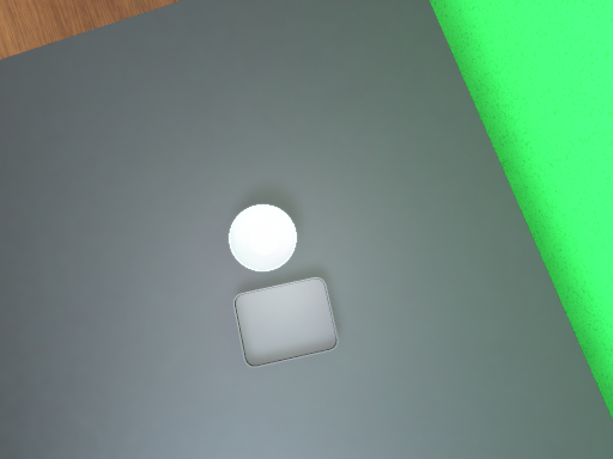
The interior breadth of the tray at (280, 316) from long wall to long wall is 10.5 centimetres.
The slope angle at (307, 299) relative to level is 0°.
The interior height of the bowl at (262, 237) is 3.2 centimetres.
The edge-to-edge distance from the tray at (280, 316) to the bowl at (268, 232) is 2.4 centimetres.
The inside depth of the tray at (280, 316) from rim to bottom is 1.6 centimetres.
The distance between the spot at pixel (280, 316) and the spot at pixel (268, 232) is 12.6 centimetres.
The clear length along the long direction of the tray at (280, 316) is 13.4 centimetres.
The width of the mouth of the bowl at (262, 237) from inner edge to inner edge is 9.4 centimetres.
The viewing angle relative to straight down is 8°.
